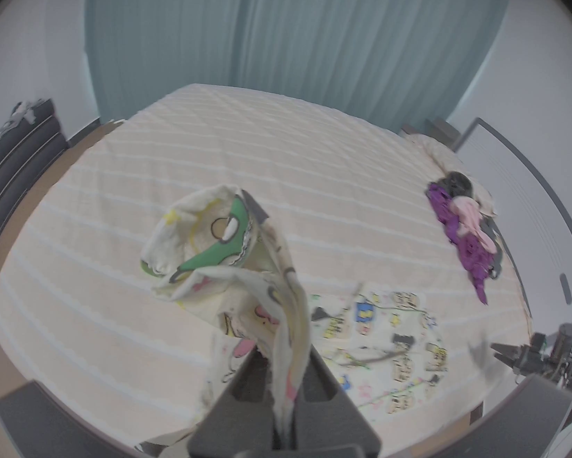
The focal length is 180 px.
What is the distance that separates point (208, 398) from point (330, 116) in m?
1.123

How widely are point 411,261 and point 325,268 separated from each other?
0.239m

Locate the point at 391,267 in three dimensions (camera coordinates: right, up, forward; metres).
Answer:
(0.230, -0.080, 0.353)

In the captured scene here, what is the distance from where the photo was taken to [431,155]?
2.940 feet

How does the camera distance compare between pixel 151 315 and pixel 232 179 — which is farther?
pixel 232 179

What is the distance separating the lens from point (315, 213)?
1.298 feet

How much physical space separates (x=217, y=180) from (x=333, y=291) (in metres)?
0.337

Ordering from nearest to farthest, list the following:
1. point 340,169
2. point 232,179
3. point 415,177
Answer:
point 232,179 → point 340,169 → point 415,177

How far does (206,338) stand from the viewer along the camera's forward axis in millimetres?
208

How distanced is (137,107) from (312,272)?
77.68 inches

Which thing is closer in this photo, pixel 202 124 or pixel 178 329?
pixel 178 329

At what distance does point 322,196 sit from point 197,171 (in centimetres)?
30.8

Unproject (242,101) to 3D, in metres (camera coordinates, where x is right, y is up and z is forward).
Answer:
(-0.202, 0.612, 0.750)

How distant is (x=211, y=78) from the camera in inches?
41.04

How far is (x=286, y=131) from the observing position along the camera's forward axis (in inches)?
24.24

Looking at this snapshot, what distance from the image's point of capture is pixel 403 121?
128.3 centimetres

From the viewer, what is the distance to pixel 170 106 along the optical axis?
0.627 meters

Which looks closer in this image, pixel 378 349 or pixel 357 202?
pixel 378 349

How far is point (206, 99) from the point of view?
714mm

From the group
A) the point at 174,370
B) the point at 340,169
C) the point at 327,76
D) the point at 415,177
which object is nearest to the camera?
the point at 174,370

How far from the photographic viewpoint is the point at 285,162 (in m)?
0.492

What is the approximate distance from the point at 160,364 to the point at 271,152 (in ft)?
1.773

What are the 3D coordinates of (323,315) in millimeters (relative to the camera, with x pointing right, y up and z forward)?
(57, -128, 250)
